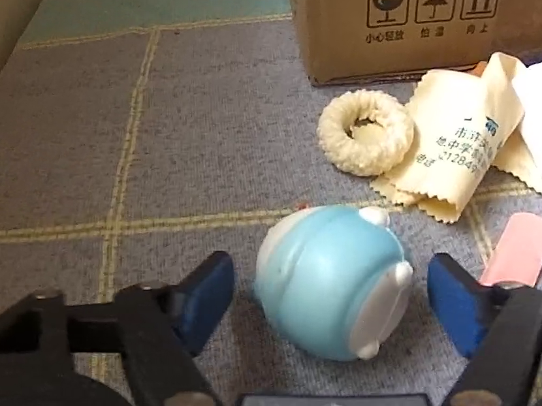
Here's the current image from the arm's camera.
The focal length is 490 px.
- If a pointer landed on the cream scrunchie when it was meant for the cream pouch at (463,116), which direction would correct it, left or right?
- Right.
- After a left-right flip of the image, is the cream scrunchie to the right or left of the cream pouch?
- Right.
